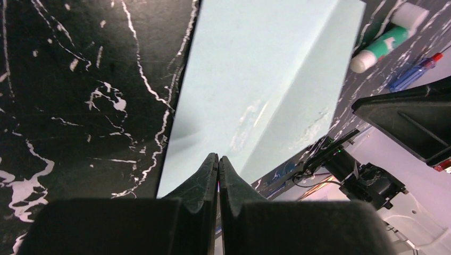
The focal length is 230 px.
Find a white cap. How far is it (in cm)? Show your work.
Position in the image: (364, 60)
Edge pixels: (357, 55), (367, 68)
Size in the image = √((367 - 357)² + (68 - 55)²) = 16 px
Real size ≈ 1.7 cm
Depth = focal length · real size / size in the image = 230 · 1.7 / 16 = 24.4 cm
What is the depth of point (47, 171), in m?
0.11
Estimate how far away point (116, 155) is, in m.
0.13
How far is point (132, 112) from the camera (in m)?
0.12
